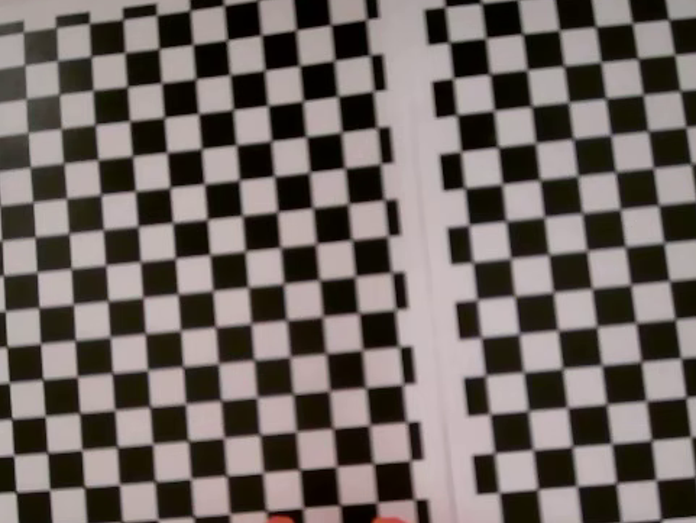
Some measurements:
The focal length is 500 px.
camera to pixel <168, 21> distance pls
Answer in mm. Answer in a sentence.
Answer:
From the lens, pixel <168, 21> is about 97 millimeters away.
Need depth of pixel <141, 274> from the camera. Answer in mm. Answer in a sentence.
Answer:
The camera is separated from pixel <141, 274> by 93 millimeters.
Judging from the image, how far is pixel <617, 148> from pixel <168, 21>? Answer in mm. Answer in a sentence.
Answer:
The distance from pixel <617, 148> to pixel <168, 21> is 85 millimeters.
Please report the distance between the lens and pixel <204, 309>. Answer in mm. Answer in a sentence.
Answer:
The camera is separated from pixel <204, 309> by 91 millimeters.
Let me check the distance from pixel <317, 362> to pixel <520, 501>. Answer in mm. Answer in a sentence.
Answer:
The real-world distance between pixel <317, 362> and pixel <520, 501> is approximately 43 millimeters.
